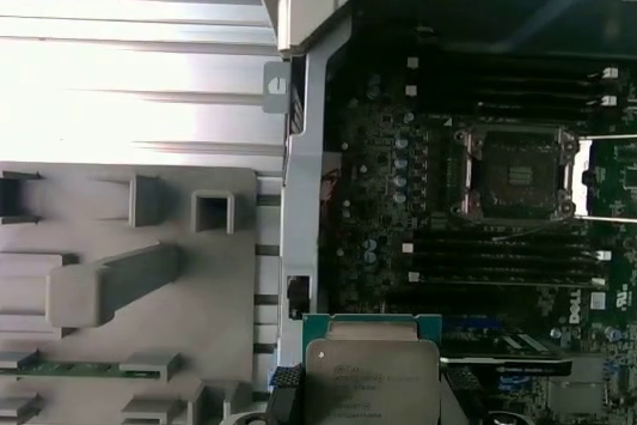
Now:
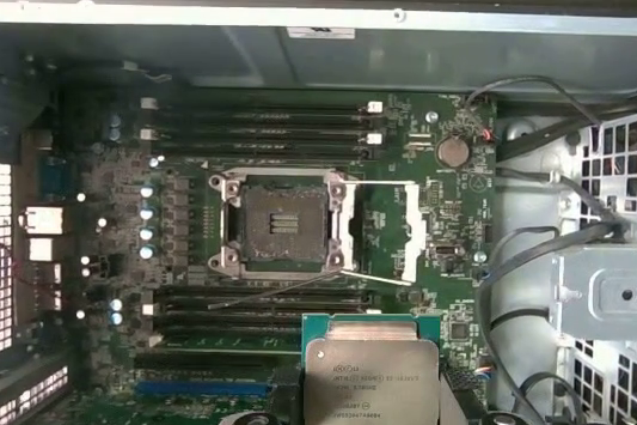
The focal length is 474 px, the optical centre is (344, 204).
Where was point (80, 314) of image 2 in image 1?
[340, 252]
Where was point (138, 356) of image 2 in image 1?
[382, 293]
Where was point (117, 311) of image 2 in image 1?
[372, 251]
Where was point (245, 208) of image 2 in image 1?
[486, 161]
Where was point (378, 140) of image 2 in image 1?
[612, 102]
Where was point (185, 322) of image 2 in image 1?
[426, 263]
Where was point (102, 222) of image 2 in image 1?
[363, 169]
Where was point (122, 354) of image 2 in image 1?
[368, 292]
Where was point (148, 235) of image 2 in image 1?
[403, 182]
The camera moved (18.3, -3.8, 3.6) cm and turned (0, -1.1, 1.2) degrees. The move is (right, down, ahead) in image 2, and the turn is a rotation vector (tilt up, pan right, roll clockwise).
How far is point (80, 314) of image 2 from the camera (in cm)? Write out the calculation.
Same point in image 1: (340, 252)
Lens distortion: small
Without the rotation = (340, 252) rotated by (0, 1.1, -1.2) degrees = (350, 252)
Shift in x = 350 - 80 = 270 px
Pixels from centre = 350 - 344 = 6 px
Depth = (focal length * move right - pixels from centre * move ahead) / shift = (474 * 18.3 - 6 * 3.6) / 270 = (8674.2 - 21.6) / 270 = 8652.6 / 270 = 32.0 cm
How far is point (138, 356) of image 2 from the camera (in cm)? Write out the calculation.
Same point in image 1: (382, 293)
Lens distortion: small
Without the rotation = (382, 293) rotated by (0, 1.1, -1.2) degrees = (393, 292)
Shift in x = 393 - 138 = 255 px
Pixels from centre = 393 - 344 = 49 px
Depth = (focal length * move right - pixels from centre * move ahead) / shift = (474 * 18.3 - 49 * 3.6) / 255 = (8674.2 - 176.4) / 255 = 8497.8 / 255 = 33.3 cm
